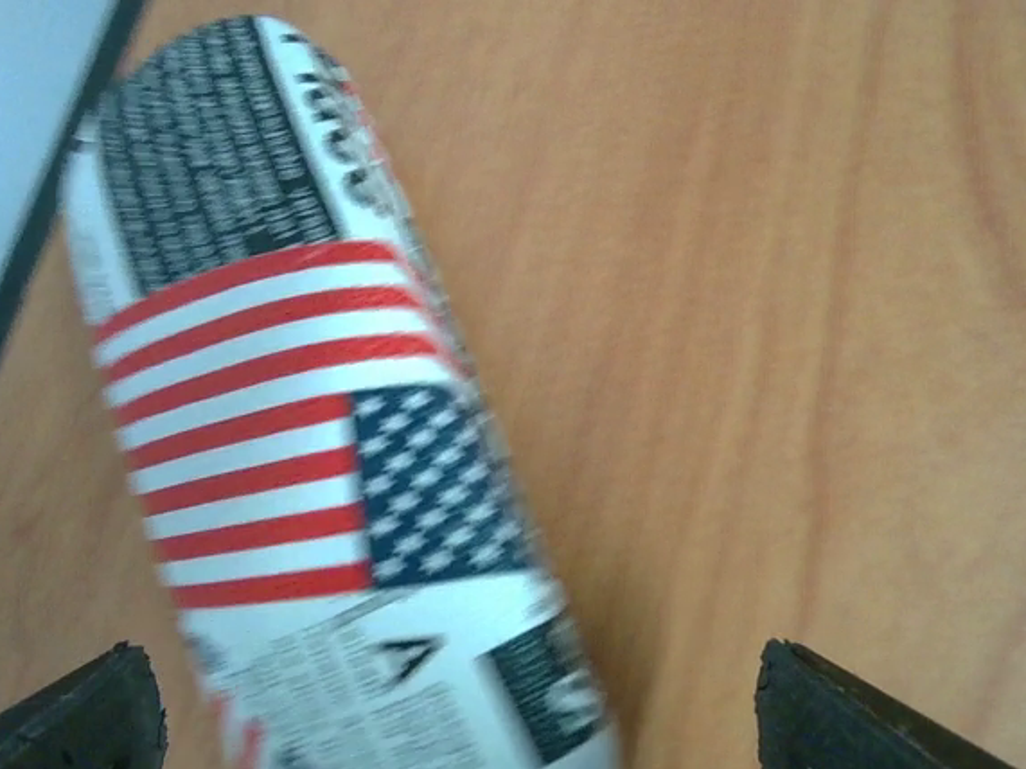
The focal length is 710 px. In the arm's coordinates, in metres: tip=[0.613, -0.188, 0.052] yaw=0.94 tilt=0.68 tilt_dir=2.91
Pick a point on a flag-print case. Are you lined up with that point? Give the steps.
Flag-print case: pixel (398, 681)
Spot straight below the gripper: (455, 690)
Gap right in the image ≈ -0.007 m
Gap up in the image ≈ 0.001 m
Image right, in the arm's axes = (cos(yaw), sin(yaw)) = (cos(0.94), sin(0.94)) = (0.590, 0.808)
Image up, in the arm's axes = (-sin(yaw), cos(yaw)) = (-0.808, 0.590)
Move = gap right × image right + gap up × image up = -0.007 × (0.590, 0.808) + 0.001 × (-0.808, 0.590) = (-0.005, -0.005) m
Target = tip + move = (0.613, -0.188) + (-0.005, -0.005) = (0.608, -0.193) m
Length of the move = √((-0.005)² + (-0.005)²) = 0.007 m
Lined up (within 0.02 m)? 0.007 < 0.02, so yes
